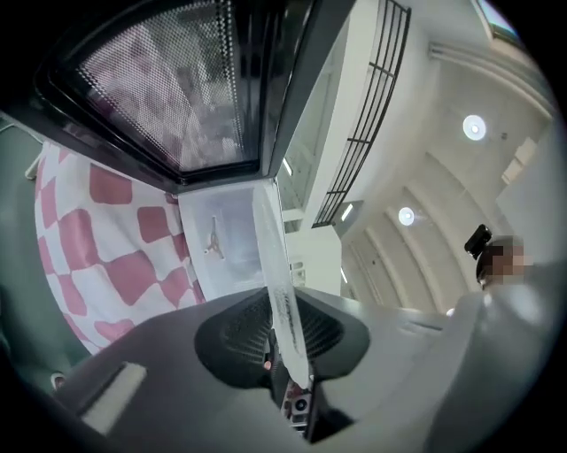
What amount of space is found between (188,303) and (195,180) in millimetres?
260

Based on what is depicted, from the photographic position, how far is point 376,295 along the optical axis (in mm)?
3834

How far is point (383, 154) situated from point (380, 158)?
12.1cm

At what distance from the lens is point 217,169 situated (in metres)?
0.226

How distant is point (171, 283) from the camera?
0.200 metres

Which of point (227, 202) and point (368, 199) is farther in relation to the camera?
point (368, 199)

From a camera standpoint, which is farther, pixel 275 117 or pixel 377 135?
pixel 377 135

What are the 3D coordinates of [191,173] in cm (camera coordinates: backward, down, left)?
(-21.5, -9.6, 16.7)

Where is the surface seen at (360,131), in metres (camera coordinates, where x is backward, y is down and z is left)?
(-2.132, -1.890, -1.595)

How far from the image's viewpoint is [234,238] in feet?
1.036

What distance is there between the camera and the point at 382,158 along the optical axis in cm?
246.2

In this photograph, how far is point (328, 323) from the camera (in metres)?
0.064

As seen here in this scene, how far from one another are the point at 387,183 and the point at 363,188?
731 mm

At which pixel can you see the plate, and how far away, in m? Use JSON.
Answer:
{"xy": [281, 292], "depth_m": 0.100}

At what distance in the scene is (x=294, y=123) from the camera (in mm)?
131

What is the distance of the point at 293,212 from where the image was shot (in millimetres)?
3567

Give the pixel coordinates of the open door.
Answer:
(177,80)

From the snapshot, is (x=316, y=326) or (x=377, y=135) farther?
(x=377, y=135)
